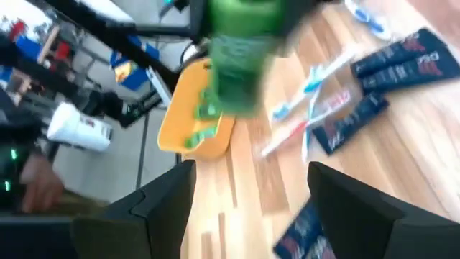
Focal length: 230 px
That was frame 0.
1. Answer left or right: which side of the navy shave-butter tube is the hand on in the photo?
Left.
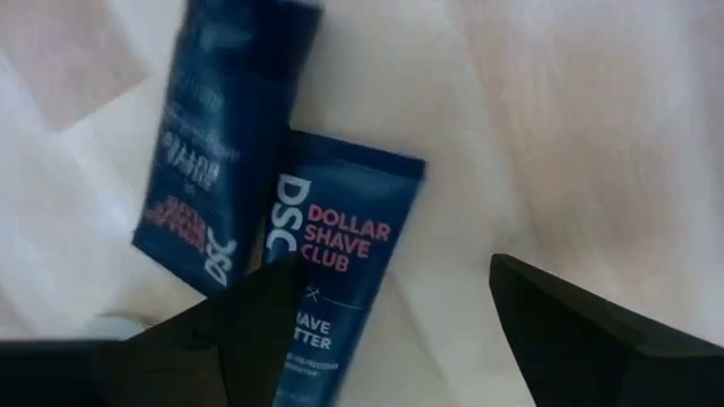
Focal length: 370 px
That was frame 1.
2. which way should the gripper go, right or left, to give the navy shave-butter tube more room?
Right.
